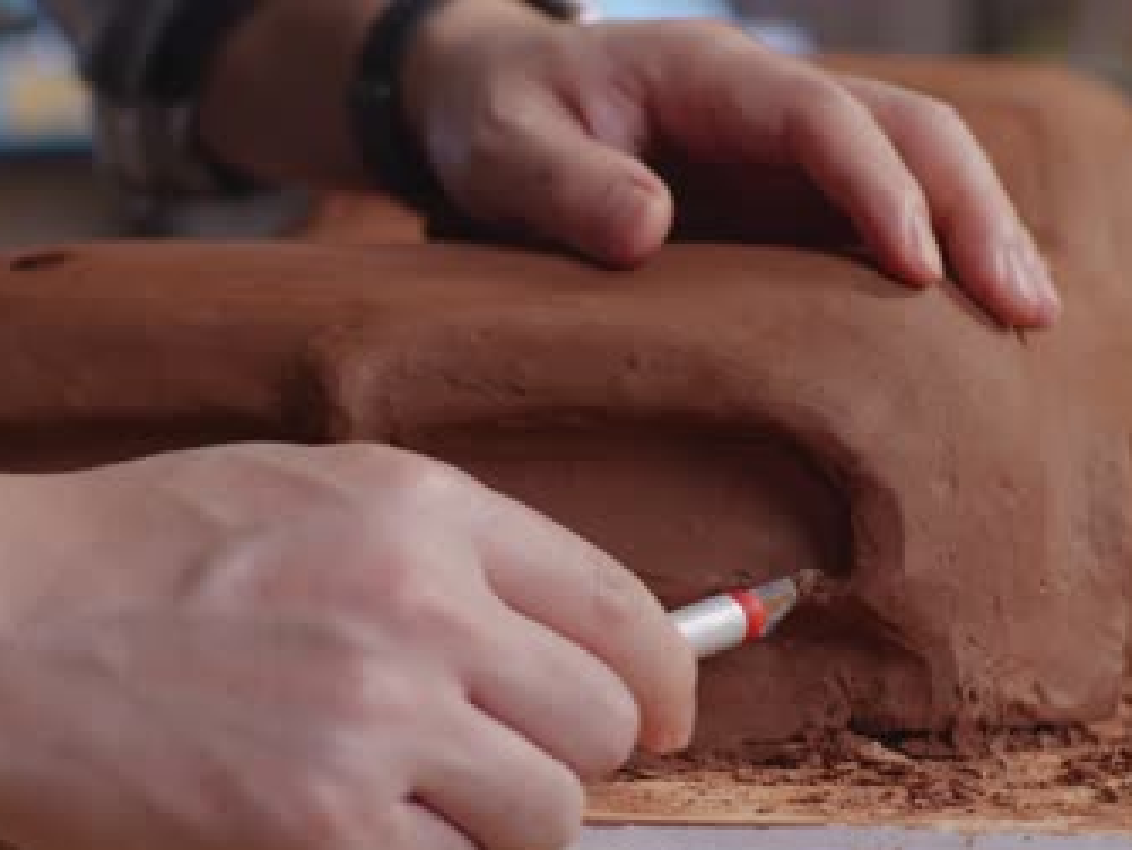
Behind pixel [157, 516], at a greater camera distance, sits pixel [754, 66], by 18.3 centimeters.
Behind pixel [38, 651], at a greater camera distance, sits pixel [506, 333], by 13.4 centimeters.
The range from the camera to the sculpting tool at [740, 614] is 77.1 centimeters.
